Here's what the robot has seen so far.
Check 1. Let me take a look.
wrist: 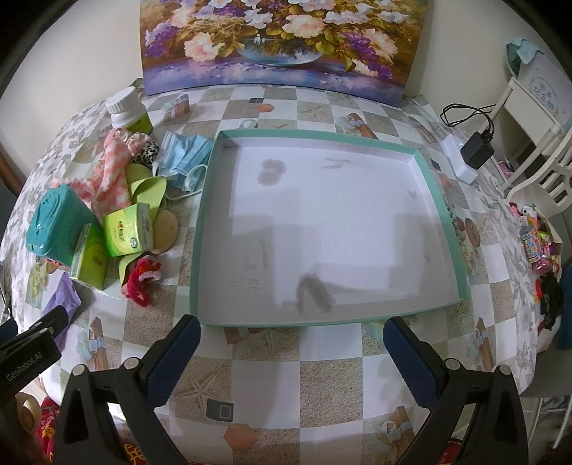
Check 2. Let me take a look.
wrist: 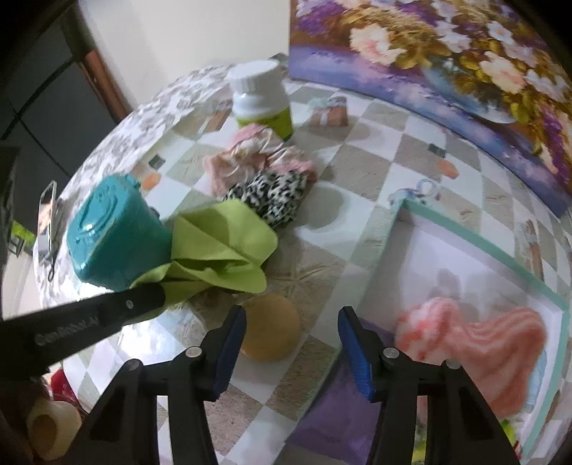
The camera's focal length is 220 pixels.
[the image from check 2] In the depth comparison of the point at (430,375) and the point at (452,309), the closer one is the point at (430,375).
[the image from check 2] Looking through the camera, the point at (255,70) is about 14.1 cm away.
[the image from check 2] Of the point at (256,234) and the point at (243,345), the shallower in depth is the point at (243,345).
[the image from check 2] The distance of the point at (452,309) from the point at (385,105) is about 30.6 cm.
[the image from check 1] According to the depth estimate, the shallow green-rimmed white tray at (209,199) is 22.0 cm from the camera.
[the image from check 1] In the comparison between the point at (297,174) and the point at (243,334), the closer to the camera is the point at (243,334).
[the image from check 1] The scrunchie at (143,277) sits 17.4 cm from the camera.
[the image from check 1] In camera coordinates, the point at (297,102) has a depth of 32.7 cm.
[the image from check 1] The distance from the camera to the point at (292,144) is 27.1 cm.
